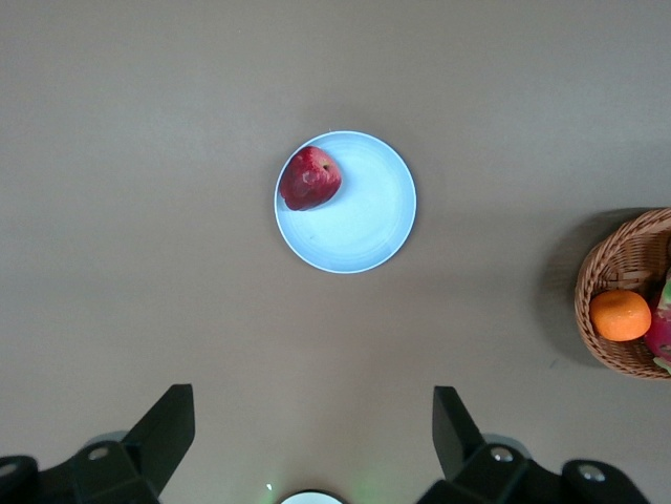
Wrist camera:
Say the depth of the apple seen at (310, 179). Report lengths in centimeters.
~52.4 cm
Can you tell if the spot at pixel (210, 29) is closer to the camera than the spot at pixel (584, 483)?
no
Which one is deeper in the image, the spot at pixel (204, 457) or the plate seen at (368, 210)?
the spot at pixel (204, 457)
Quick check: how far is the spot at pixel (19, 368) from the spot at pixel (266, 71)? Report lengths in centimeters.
~62.7 cm
